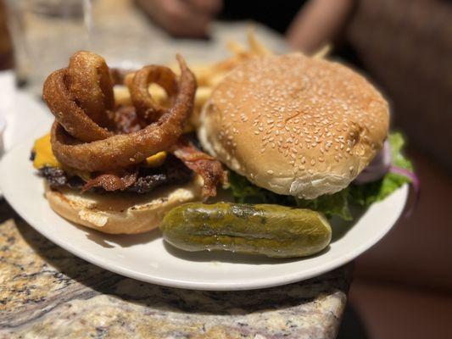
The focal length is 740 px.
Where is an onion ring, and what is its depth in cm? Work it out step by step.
Location: (131, 141)
Endpoints: (59, 160), (192, 109)
Size in the image = sqrt((192 - 59)^2 + (160 - 109)^2) = 142 px
Real size ≈ 8.8 cm
Distance = focal length * real size / size in the image = 740 * 8.8 / 142 = 45.9 cm
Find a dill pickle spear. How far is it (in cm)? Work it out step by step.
Location: (247, 230)
Endpoints: (160, 225), (330, 233)
Size in the image = sqrt((330 - 160)^2 + (233 - 225)^2) = 170 px
Real size ≈ 10.2 cm
Distance = focal length * real size / size in the image = 740 * 10.2 / 170 = 44.4 cm
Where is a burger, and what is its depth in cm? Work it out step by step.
Location: (303, 135)
Endpoints: (206, 104), (411, 169)
Size in the image = sqrt((411 - 206)^2 + (169 - 104)^2) = 215 px
Real size ≈ 14.3 cm
Distance = focal length * real size / size in the image = 740 * 14.3 / 215 = 49.2 cm
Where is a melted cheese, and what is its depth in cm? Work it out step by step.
Location: (52, 161)
Endpoints: (35, 156), (162, 163)
Size in the image = sqrt((162 - 35)^2 + (163 - 156)^2) = 127 px
Real size ≈ 8.3 cm
Distance = focal length * real size / size in the image = 740 * 8.3 / 127 = 48.4 cm
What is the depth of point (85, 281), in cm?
45.2
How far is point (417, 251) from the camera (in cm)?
65.5
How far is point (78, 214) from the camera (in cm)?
46.2
